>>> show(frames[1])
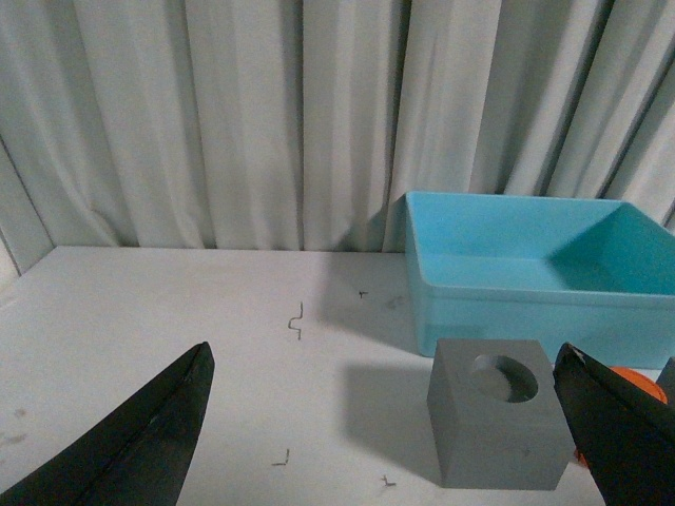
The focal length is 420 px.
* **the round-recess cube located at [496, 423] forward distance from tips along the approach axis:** 12.1 centimetres
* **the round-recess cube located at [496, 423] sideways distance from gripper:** Right by 10.4 centimetres
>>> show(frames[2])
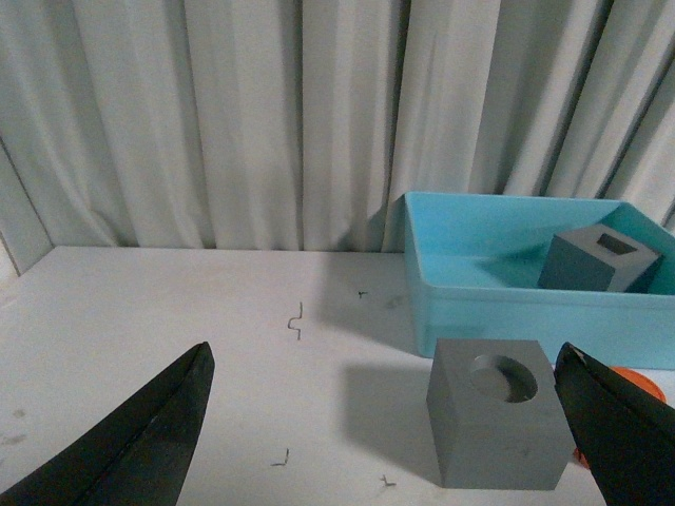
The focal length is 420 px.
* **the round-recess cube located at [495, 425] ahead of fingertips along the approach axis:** 12.0 centimetres
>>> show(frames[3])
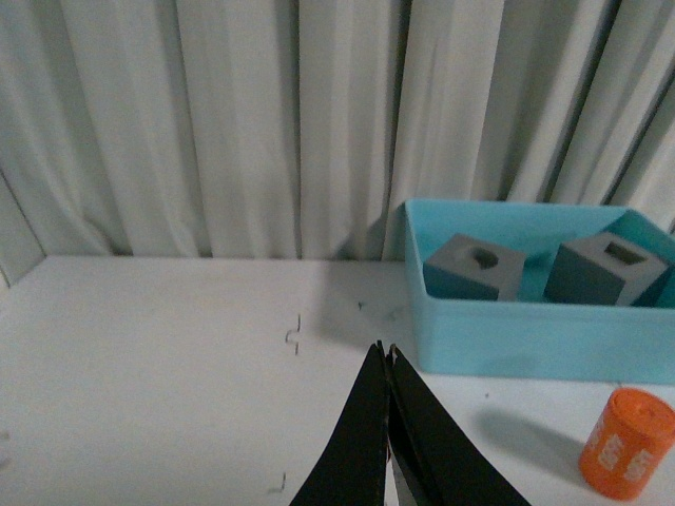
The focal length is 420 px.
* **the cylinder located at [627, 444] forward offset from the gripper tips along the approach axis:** 12.0 centimetres
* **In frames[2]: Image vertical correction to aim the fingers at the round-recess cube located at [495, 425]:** Down
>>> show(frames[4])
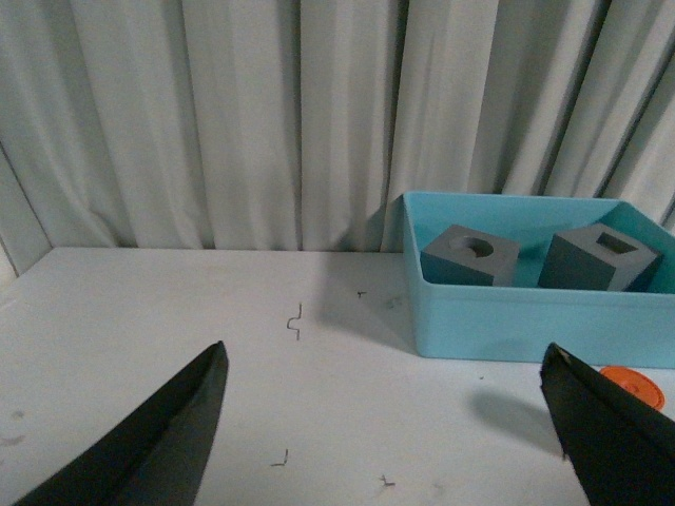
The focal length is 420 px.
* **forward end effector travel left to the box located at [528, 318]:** 25.7 centimetres
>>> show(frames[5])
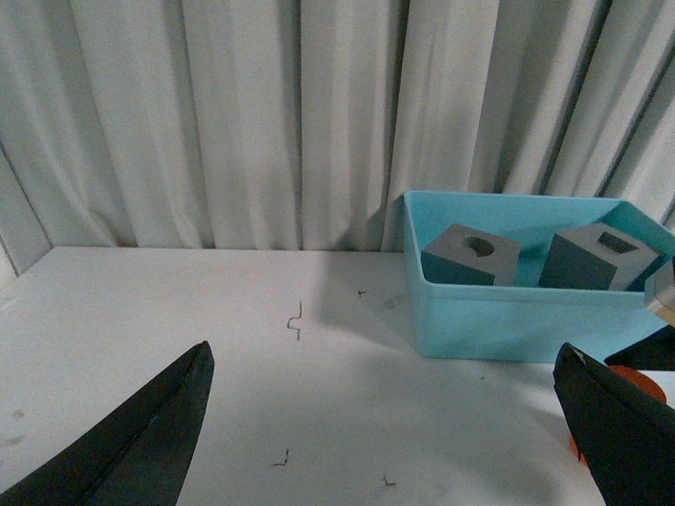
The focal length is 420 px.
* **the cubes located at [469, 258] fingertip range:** 40.2 centimetres
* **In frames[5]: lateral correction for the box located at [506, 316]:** Right
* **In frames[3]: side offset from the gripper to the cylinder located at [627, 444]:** Right by 20.5 centimetres
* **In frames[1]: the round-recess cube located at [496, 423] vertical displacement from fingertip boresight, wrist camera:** Down by 18.0 centimetres
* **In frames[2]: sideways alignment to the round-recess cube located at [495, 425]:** Right by 10.3 centimetres
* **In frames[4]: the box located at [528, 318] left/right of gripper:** Right
